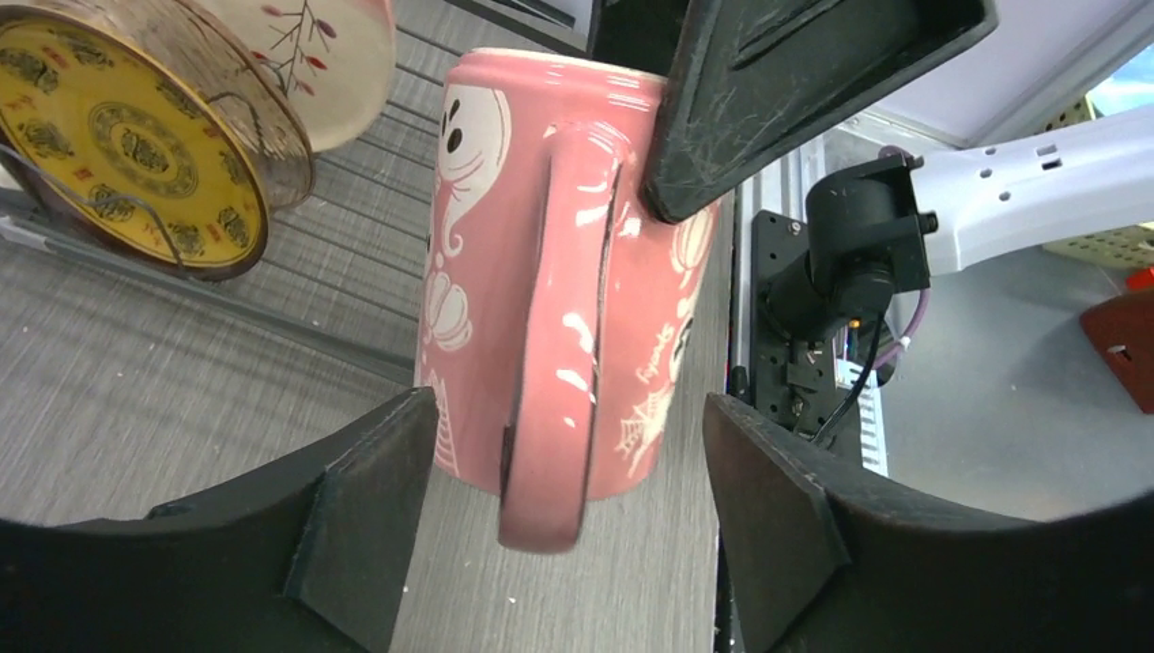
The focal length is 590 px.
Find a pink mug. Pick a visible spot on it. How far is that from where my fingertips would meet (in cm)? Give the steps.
Where the fingertips would meet: pixel (564, 400), depth ≈ 14.9 cm
Pink mug: pixel (562, 278), depth ≈ 12.0 cm
Forward = object depth - fingertip depth = 12.0 - 14.9 = -2.9 cm
Right of the fingertips ≈ 0.0 cm
Down from the fingertips ≈ -2.8 cm
Straight-line distance = √(forward² + right² + down²) = √((-2.9)² + 0.0² + (-2.8)²) = 4.0 cm
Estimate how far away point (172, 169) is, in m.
0.307
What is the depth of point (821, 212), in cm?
38.2
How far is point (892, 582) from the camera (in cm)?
6.0
